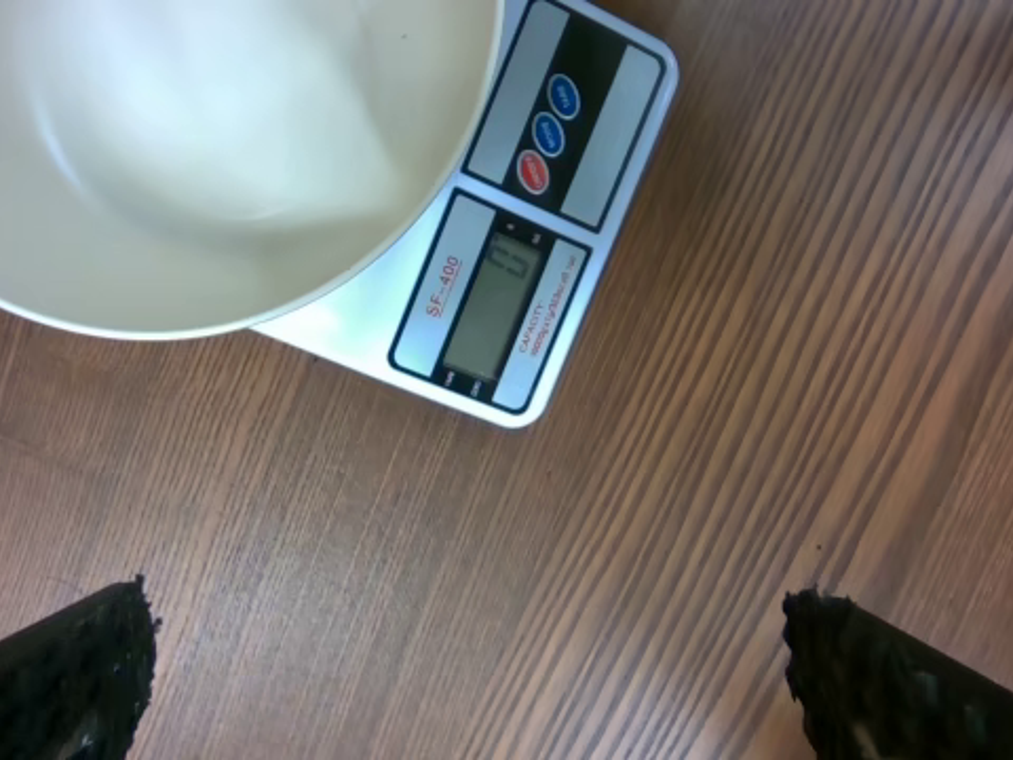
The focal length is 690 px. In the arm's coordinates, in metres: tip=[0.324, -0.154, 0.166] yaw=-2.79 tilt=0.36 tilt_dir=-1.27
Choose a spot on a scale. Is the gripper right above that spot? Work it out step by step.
Scale: pixel (454, 319)
Where the gripper would land: (477, 425)
Gap right in the picture ≈ -0.009 m
Gap up in the picture ≈ 0.043 m
Picture right, in the arm's axes = (cos(yaw), sin(yaw)) = (cos(-2.79), sin(-2.79)) = (-0.939, -0.344)
Picture up, in the arm's axes = (-sin(yaw), cos(yaw)) = (0.344, -0.939)
Move = gap right · picture right + gap up · picture up = -0.009 · (-0.939, -0.344) + 0.043 · (0.344, -0.939) = (0.023, -0.037) m
New position = tip + move = (0.324, -0.154) + (0.023, -0.037) = (0.347, -0.191) m
Length of the move = √(0.023² + (-0.037)²) = 0.044 m
Lined up (within 0.02 m)? 0.044 ≥ 0.02, so no
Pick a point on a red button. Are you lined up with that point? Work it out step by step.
Red button: pixel (534, 176)
Where the gripper would land: (477, 425)
Gap right in the picture ≈ 0.020 m
Gap up in the picture ≈ 0.094 m
Picture right, in the arm's axes = (cos(yaw), sin(yaw)) = (cos(-2.79), sin(-2.79)) = (-0.939, -0.344)
Picture up, in the arm's axes = (-sin(yaw), cos(yaw)) = (0.344, -0.939)
Move = gap right · picture right + gap up · picture up = 0.020 · (-0.939, -0.344) + 0.094 · (0.344, -0.939) = (0.014, -0.095) m
New position = tip + move = (0.324, -0.154) + (0.014, -0.095) = (0.338, -0.249) m
Length of the move = √(0.014² + (-0.095)²) = 0.096 m
Lined up (within 0.02 m)? 0.096 ≥ 0.02, so no
